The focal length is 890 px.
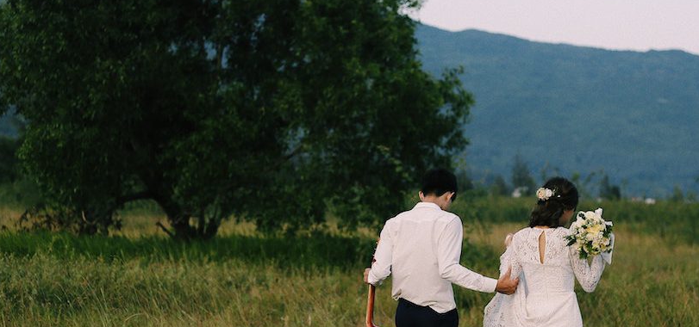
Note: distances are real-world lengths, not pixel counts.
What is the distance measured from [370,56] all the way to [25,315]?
976cm

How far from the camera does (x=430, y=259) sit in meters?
6.30

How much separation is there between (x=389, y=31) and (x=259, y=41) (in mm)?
3029

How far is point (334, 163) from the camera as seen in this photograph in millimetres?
18498

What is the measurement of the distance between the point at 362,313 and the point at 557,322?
18.6ft

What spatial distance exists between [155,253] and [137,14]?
16.4ft

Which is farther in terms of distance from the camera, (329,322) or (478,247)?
(478,247)

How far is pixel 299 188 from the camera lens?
18.6 m

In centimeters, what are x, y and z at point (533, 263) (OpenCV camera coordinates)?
(137, 75, 653)

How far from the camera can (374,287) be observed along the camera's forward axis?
663 cm

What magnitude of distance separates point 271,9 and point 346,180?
13.0ft

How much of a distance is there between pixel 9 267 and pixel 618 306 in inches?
356

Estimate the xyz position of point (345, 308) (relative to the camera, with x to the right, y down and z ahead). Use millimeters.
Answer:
(-55, 1988, 12191)

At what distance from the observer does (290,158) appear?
759 inches

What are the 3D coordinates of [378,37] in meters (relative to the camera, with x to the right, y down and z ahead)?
(0.63, -2.69, 18.93)

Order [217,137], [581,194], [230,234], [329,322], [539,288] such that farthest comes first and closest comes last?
[581,194] > [230,234] > [217,137] > [329,322] > [539,288]

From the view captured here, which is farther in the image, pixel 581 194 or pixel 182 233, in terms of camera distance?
pixel 581 194

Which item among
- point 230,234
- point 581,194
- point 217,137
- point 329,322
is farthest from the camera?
point 581,194

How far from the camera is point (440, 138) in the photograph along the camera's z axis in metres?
19.4

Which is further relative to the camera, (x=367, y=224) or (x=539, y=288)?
(x=367, y=224)

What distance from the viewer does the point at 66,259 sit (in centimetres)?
1599

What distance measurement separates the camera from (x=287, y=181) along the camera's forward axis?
18.6 meters

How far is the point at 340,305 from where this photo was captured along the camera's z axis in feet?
40.3
